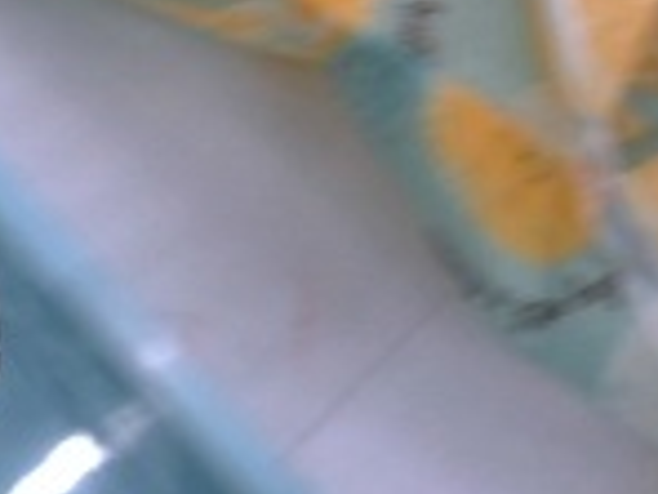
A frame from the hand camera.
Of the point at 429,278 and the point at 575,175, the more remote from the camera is the point at 429,278.
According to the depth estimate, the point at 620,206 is 147 mm from the camera.
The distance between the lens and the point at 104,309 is 115 mm.
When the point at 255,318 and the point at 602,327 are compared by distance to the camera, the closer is the point at 602,327.
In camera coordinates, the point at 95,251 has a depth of 205 mm.
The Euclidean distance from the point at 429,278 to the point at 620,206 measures 68 mm.
